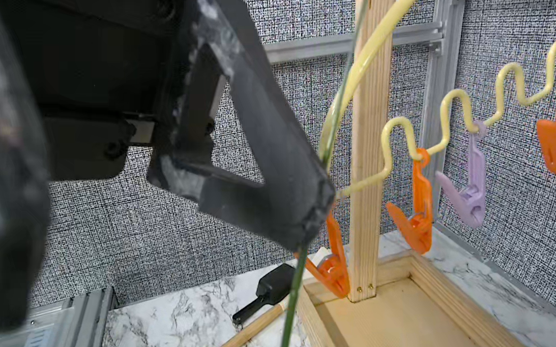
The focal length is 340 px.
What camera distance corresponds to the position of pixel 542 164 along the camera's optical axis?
0.57 m

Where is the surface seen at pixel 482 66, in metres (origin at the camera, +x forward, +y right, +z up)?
(0.642, 0.375, 0.181)

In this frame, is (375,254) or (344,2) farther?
(344,2)

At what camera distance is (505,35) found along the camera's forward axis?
59.5cm

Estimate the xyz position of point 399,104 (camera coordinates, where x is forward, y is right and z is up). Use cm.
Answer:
(71.6, 24.9, 13.1)

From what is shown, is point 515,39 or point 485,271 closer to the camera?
point 515,39

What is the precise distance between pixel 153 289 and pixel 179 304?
0.367ft

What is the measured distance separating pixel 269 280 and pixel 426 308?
0.27 meters

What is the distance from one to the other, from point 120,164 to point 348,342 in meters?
0.49

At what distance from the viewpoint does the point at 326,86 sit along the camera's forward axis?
2.223ft

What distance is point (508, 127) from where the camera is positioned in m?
0.61

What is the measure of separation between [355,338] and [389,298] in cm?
11.3

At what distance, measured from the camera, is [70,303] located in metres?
0.66

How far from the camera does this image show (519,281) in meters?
0.62

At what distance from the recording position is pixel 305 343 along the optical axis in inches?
20.79

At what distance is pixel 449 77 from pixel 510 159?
187 millimetres

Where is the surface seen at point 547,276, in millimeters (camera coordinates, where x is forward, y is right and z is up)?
(572, 456, -164)

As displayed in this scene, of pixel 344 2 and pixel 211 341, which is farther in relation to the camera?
pixel 344 2

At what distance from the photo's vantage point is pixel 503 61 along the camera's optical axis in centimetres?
60.2

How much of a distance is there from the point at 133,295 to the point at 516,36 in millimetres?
838

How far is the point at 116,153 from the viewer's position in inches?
4.99
